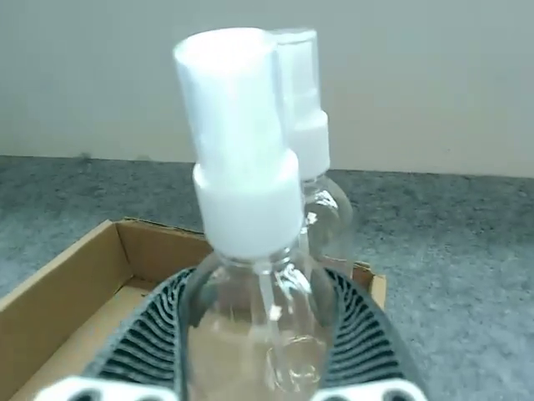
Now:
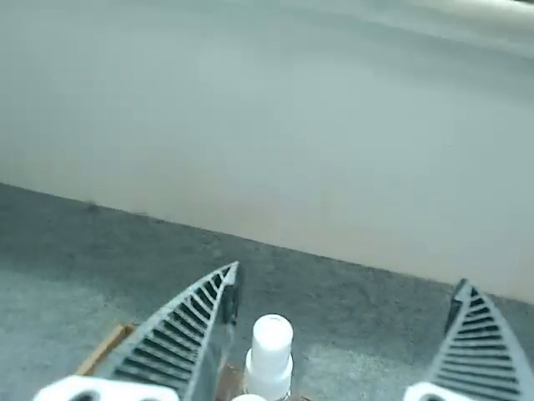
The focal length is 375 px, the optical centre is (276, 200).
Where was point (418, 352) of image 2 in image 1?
[492, 237]
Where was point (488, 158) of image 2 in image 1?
out of view
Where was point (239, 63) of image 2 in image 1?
out of view
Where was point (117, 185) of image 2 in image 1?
[110, 128]
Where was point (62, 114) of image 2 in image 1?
[40, 50]
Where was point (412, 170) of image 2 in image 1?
[441, 26]
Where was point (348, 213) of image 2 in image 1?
[373, 105]
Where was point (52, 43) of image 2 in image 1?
out of view
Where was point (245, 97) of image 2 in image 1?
out of view
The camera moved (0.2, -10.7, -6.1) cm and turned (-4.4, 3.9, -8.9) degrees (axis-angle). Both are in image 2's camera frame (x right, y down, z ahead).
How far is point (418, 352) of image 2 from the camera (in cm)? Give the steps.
In image 1: (492, 237)
Lens distortion: small
With the camera's turn undone = (492, 237) rotated by (4.4, -3.9, 8.9) degrees = (452, 237)
Shift in y = 237 − 352 = -115 px
Pixels from centre = 237 − 200 = 37 px
Depth = (focal length × move down − pixels from centre × move ahead) ÷ shift = (375 × (-10.7) − 37 × (-6.1)) ÷ (-115) = (-4012.5 − (-225.7)) ÷ (-115) = -3786.8 ÷ (-115) = 32.9 cm
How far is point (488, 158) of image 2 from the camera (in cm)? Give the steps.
In image 1: out of view, so can't triangulate
Estimated depth ≈ 32.9 cm
